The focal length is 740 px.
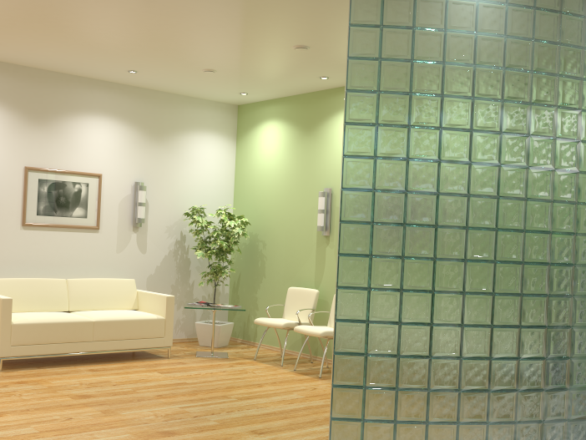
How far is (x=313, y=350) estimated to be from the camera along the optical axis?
918 centimetres

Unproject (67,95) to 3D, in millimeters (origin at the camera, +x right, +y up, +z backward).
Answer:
(-2738, 1510, -8847)

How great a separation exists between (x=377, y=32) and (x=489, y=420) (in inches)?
97.4

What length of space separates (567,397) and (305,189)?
16.7 feet

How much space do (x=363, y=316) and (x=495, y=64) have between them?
1.75 metres

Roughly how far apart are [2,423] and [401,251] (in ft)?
10.6

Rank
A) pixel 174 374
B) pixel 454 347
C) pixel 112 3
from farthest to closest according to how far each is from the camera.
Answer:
1. pixel 174 374
2. pixel 112 3
3. pixel 454 347

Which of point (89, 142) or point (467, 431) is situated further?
point (89, 142)

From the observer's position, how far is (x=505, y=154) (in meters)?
4.69

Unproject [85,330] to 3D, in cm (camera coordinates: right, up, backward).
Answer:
(-226, -120, -791)

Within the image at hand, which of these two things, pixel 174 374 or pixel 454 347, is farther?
pixel 174 374

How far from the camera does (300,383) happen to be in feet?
24.9

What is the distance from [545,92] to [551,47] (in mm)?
290

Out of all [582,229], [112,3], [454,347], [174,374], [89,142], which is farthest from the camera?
[89,142]

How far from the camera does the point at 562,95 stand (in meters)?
4.84

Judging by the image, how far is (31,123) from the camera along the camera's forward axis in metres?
8.55

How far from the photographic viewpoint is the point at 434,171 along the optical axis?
4587 millimetres

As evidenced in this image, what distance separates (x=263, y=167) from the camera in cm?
1009

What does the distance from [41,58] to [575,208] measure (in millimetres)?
5851

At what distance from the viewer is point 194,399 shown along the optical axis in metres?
6.57

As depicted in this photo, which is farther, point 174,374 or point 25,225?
point 25,225

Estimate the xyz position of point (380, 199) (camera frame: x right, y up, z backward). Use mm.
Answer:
(526, 121, -4542)

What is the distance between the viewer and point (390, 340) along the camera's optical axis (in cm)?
453
